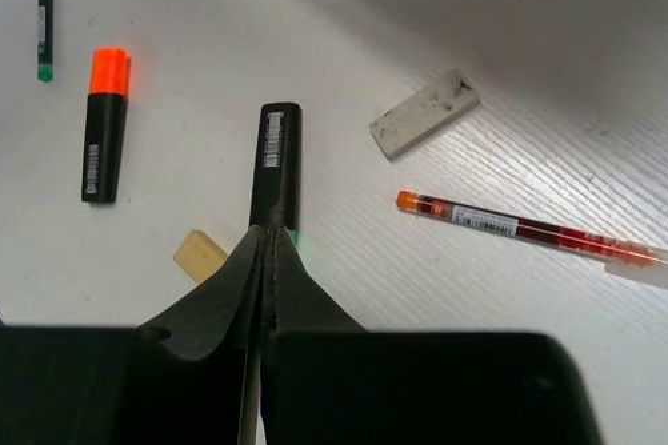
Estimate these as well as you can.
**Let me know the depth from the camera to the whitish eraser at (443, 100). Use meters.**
Approximately 0.261 m.

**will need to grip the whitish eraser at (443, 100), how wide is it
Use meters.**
I'd say 0.021 m.

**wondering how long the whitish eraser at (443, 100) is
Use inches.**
Around 2.1 in long.

